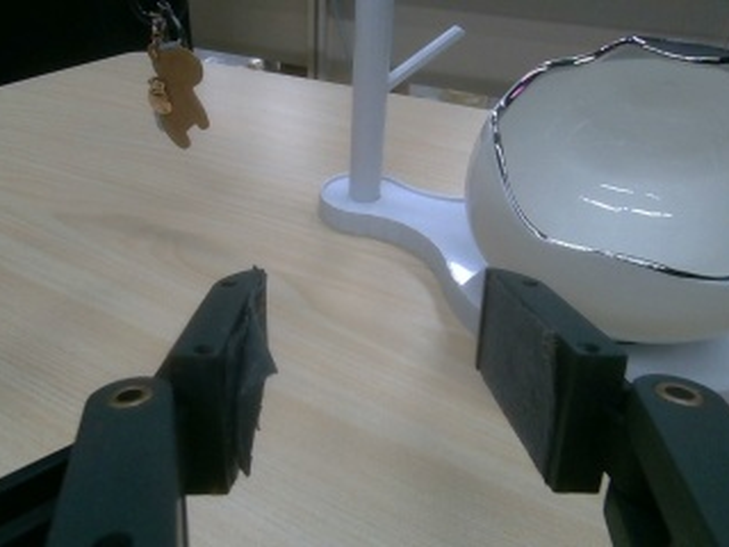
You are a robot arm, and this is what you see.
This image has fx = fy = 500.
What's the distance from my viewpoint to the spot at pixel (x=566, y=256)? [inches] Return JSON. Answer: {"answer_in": 7.0}
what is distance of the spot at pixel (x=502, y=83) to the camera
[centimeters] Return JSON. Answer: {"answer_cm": 160.9}
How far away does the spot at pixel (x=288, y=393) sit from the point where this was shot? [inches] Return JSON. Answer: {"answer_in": 8.1}
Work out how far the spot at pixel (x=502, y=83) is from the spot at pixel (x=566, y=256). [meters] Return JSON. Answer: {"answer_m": 1.594}
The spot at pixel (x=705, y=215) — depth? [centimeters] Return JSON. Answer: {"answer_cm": 23.2}
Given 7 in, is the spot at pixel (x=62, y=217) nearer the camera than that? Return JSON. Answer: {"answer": false}
